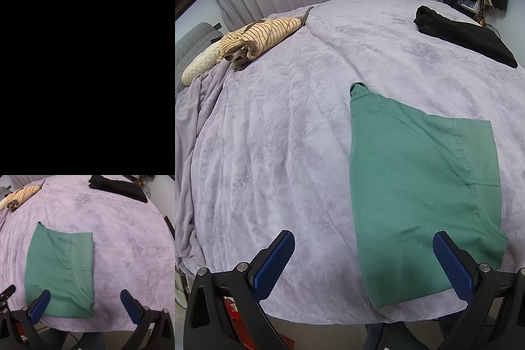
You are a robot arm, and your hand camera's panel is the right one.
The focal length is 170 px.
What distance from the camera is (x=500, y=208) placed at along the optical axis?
0.196 m

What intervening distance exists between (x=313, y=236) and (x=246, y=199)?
6.87 inches

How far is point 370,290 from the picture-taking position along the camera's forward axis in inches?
7.85

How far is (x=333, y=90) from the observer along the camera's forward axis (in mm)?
351

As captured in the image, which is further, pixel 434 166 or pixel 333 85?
pixel 333 85

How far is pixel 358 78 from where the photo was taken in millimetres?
351

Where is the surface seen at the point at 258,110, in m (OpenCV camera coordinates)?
(-0.263, -0.185, 0.399)

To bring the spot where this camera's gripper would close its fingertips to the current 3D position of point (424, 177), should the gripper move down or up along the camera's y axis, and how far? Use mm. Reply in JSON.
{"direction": "up", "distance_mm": 39}

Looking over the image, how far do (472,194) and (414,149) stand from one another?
0.390ft

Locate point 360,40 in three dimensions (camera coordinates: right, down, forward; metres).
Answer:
(0.025, -0.453, 0.424)

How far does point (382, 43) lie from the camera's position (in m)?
0.402

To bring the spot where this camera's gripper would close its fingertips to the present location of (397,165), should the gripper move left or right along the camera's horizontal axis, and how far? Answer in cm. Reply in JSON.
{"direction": "right", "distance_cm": 5.7}

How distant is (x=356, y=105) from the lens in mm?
286

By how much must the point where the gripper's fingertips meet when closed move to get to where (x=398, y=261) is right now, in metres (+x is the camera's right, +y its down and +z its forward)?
(0.057, 0.080, 0.078)

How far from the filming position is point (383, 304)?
19.0cm

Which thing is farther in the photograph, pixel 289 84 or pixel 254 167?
pixel 289 84

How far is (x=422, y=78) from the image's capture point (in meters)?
0.326

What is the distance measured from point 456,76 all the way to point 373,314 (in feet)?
1.858

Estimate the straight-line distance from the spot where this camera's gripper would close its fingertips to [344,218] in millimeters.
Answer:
141

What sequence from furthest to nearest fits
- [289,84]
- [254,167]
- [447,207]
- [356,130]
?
[289,84] > [254,167] > [356,130] > [447,207]

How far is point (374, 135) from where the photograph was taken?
0.250m

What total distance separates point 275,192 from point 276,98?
0.269 m

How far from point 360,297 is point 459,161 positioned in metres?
0.271

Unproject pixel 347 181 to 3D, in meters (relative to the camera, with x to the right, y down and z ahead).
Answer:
(-0.004, 0.011, 0.276)

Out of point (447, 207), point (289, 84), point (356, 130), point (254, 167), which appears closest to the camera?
point (447, 207)

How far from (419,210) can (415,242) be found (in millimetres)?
44
